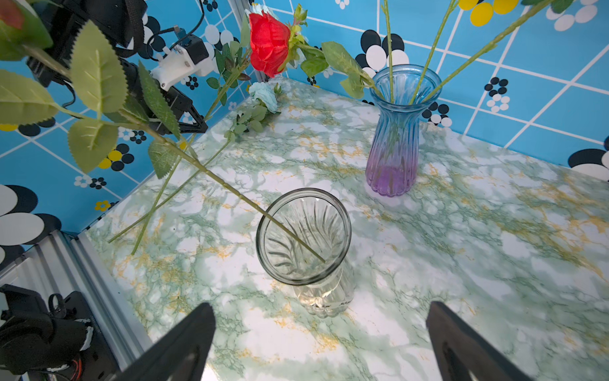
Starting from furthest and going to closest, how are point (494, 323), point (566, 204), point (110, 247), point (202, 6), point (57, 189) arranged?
1. point (202, 6)
2. point (57, 189)
3. point (110, 247)
4. point (566, 204)
5. point (494, 323)

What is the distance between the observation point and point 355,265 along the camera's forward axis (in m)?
0.41

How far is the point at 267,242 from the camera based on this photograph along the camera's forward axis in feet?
0.79

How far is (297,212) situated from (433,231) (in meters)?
0.30

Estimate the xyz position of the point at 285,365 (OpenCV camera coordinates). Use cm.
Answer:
(-2.8, 25.0, 34.4)

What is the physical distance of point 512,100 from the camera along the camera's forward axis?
1.397ft

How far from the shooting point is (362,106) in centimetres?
65.1

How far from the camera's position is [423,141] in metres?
0.55

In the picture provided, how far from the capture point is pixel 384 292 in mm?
377

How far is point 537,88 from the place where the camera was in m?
0.39

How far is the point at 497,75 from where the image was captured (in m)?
0.41

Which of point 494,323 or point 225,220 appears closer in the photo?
point 494,323

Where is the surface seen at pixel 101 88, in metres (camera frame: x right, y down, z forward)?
(-0.134, -0.062, 0.153)

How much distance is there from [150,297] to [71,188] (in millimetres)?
359

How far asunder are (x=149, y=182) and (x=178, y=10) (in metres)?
0.42

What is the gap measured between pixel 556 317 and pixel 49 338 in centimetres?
76.9

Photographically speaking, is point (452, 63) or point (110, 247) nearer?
point (452, 63)

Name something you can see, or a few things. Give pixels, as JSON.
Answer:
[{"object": "ribbed clear glass vase", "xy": [259, 234]}]
